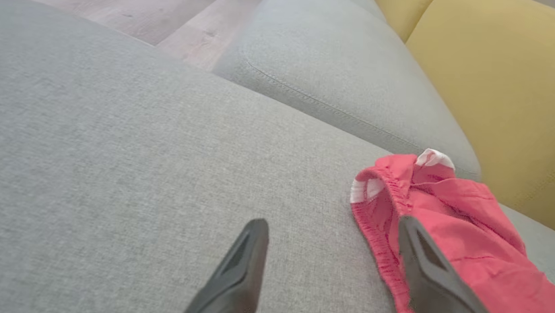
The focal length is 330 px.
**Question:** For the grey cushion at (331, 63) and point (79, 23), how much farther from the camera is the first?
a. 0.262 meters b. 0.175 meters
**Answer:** a.

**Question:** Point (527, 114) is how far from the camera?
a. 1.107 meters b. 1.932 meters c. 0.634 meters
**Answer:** c.

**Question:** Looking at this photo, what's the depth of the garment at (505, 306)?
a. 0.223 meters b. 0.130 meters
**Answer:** a.

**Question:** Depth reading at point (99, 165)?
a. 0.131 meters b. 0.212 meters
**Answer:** b.

